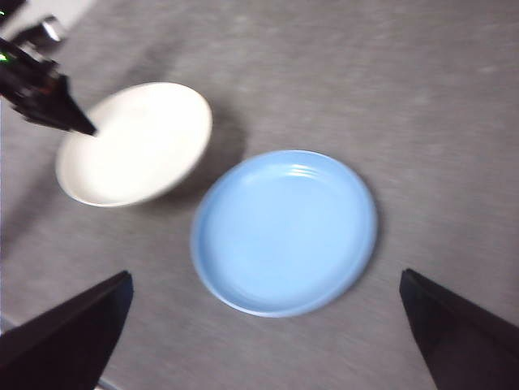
Figure out whether the white plate at [150, 141] lies left or right of the hand. Format: JSON
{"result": "left"}
To get my fingers lined up with the blue plate at [284, 235], which way and how far do I move sideways in cm? No need to be exact. Format: JSON Positive means right.
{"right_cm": 2}
How far from the camera would you say the blue plate at [284, 235] is in cm? No need to be exact. Format: JSON
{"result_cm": 42}
By how much should the gripper move forward to bring its tips level with the white plate at [150, 141] in cm? No need to be exact. Format: JSON
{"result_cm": 40}
